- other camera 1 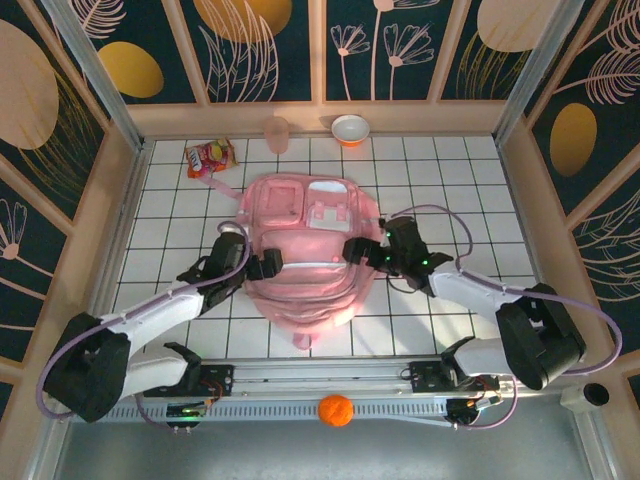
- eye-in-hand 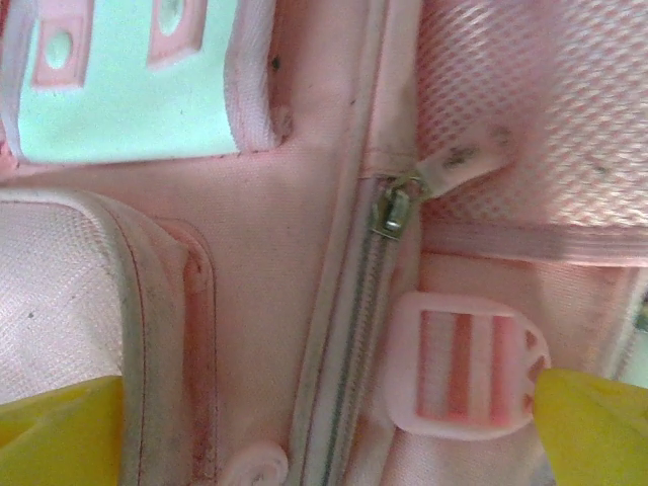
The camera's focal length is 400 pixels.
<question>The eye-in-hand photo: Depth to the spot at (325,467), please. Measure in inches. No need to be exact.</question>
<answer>I'd estimate 4 inches.</answer>
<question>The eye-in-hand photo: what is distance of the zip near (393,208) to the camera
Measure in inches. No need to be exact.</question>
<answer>4 inches or so.</answer>
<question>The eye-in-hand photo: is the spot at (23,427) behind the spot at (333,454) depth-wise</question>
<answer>No</answer>
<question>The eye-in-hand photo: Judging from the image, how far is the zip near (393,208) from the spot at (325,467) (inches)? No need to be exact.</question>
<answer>It's about 3 inches.</answer>
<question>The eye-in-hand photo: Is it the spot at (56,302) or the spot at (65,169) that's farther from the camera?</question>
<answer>The spot at (65,169), it's more distant.</answer>
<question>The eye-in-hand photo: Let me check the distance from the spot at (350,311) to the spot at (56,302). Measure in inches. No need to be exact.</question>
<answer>I'd say 3 inches.</answer>
